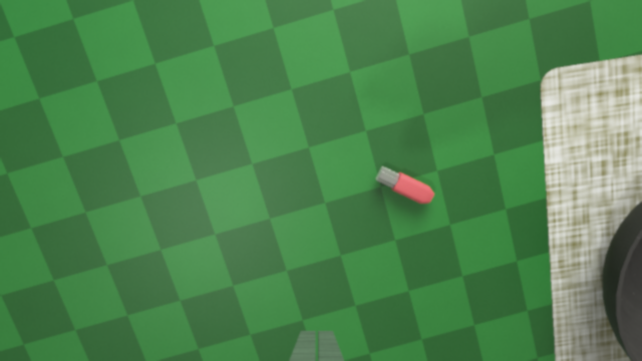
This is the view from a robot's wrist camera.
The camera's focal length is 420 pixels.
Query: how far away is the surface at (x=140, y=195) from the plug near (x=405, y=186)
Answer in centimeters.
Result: 21.2
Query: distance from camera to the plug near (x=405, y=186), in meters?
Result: 0.328
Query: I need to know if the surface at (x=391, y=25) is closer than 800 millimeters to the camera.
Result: Yes.
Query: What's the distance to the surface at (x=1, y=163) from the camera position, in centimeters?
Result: 33.4
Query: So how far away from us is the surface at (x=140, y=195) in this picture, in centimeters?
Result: 34.0
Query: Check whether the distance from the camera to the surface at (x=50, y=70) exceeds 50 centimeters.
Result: No.
